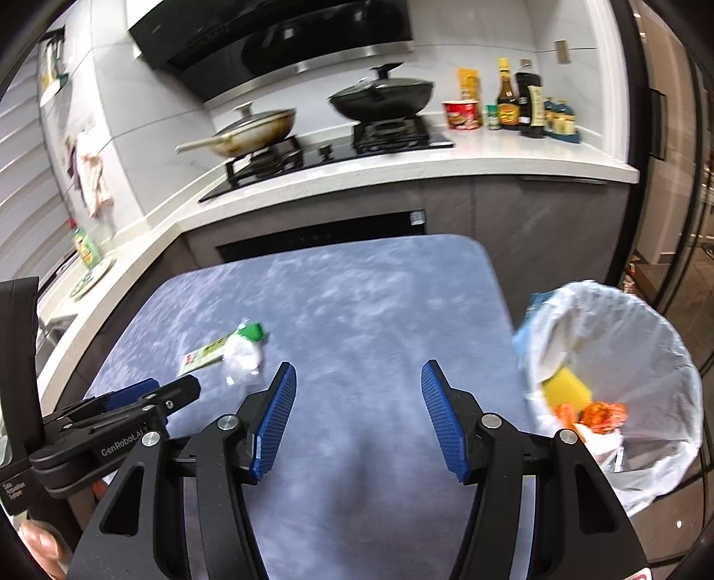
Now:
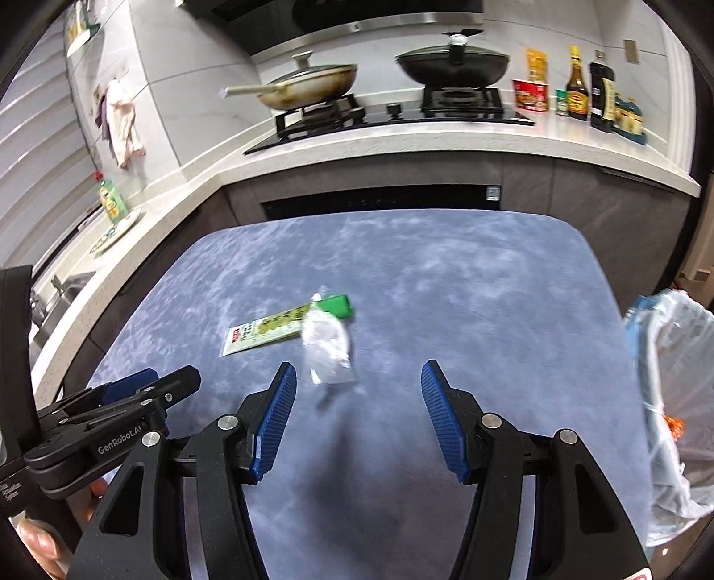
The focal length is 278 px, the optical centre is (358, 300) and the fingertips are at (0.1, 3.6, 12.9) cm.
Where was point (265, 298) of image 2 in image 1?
[210, 330]
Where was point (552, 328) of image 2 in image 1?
[424, 334]
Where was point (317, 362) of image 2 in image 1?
[233, 370]
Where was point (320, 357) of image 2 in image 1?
[235, 367]
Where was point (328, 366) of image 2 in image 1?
[241, 373]
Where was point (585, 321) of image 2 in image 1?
[461, 325]
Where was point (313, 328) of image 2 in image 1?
[232, 347]
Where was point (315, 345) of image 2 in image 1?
[232, 359]
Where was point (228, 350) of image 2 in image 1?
[182, 371]
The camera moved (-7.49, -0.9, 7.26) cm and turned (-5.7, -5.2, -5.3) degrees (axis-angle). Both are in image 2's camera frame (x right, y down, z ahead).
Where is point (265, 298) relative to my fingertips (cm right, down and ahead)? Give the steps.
In image 1: (210, 330)
Lens distortion: too large to triangulate
Depth ≈ 29.9 cm
Right of the camera ≈ -10.5 cm
Down from the camera ≈ -0.2 cm
From the fingertips = (right, down, depth) − fingertips = (-10.5, -0.2, 29.9) − (0.1, 3.6, 12.9) = (-10.6, -3.8, 17.0) cm
Between the fingers? no
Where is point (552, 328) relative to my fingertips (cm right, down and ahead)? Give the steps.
In image 1: (424, 334)
Lens distortion: too large to triangulate
Depth ≈ 19.0 cm
Right of the camera ≈ 16.2 cm
Down from the camera ≈ 2.3 cm
From the fingertips = (right, down, depth) − fingertips = (16.2, 2.3, 19.0) − (0.1, 3.6, 12.9) = (16.1, -1.3, 6.1) cm
Between the fingers? no
